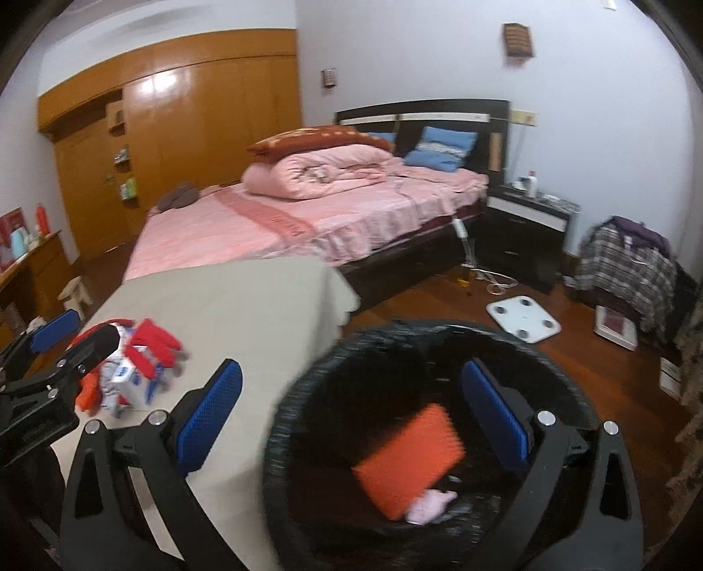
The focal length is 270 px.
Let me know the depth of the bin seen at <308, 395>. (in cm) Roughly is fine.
23 cm
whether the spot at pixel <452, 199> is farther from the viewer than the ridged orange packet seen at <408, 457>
Yes
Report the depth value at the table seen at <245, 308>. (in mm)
417 mm
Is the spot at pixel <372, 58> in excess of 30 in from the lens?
Yes
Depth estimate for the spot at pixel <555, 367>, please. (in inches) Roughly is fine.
9 in
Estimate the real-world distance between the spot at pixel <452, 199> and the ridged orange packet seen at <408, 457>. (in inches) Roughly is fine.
52 in
